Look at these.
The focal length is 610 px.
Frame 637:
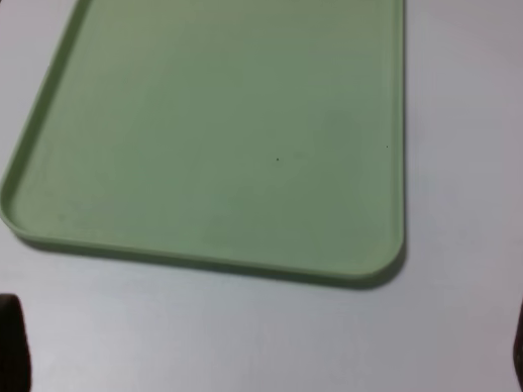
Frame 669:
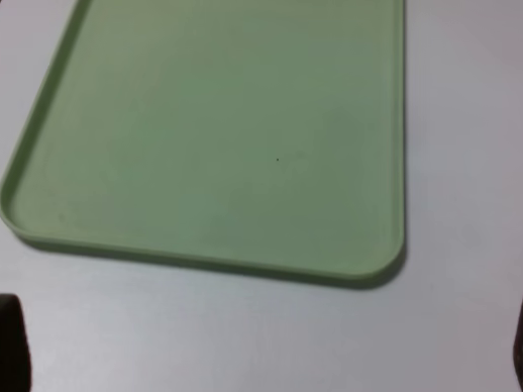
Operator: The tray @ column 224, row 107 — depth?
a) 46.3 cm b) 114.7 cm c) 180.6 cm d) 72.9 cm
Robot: a)
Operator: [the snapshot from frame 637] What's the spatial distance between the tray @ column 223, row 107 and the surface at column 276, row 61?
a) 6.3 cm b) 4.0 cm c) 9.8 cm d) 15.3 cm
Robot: a)
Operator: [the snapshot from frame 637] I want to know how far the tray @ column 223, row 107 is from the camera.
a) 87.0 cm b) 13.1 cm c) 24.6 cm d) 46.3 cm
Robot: d)
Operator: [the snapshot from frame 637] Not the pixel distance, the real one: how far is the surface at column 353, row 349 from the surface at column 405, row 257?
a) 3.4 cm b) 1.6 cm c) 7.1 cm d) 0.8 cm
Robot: c)
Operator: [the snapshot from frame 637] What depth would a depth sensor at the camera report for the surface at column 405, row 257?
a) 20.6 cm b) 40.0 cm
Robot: b)
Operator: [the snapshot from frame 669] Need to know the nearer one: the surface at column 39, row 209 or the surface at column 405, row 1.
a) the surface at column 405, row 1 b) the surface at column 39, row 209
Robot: b)
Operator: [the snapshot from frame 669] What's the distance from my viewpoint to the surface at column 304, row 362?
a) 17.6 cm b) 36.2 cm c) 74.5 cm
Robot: b)
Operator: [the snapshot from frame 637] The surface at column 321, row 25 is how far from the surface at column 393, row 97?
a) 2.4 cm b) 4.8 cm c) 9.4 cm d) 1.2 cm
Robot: c)
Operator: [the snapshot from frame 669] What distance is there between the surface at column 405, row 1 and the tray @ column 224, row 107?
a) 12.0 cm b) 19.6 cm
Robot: b)
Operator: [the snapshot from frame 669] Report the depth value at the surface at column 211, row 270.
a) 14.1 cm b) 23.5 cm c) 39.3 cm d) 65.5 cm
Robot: c)
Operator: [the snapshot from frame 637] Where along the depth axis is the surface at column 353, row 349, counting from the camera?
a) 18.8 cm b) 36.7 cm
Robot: b)
